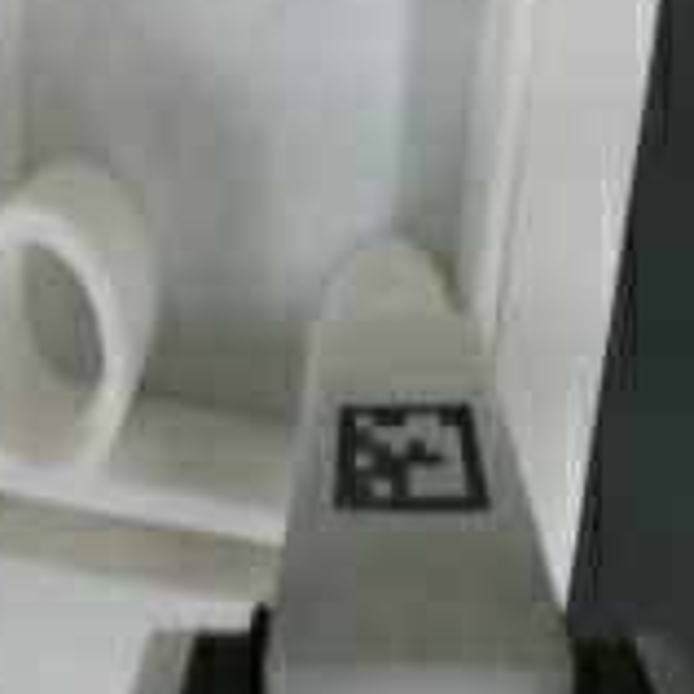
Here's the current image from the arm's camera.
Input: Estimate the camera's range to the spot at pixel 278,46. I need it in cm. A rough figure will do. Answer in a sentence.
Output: Along the camera's viewing axis, the spot at pixel 278,46 is 15 cm out.
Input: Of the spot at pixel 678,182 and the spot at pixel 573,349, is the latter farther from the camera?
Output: no
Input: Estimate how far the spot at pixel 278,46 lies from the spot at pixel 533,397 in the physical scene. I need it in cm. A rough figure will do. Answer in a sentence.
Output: The distance separating the spot at pixel 533,397 and the spot at pixel 278,46 is roughly 7 cm.
